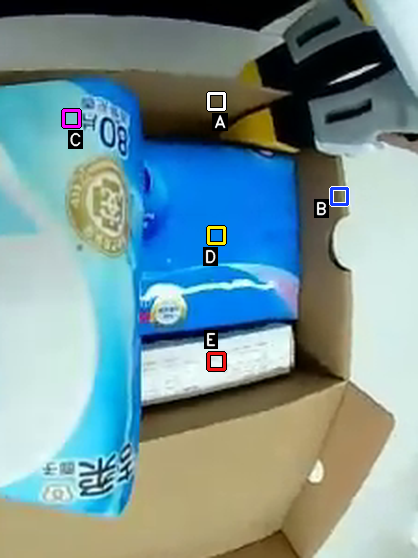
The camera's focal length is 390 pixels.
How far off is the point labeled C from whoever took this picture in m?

0.069 meters.

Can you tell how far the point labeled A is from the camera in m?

Estimated at 0.184 meters.

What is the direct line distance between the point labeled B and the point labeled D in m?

Best guess: 0.071 meters.

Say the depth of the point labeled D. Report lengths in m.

It's 0.197 meters away.

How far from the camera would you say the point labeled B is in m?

0.200 meters.

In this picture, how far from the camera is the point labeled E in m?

0.196 meters from the camera.

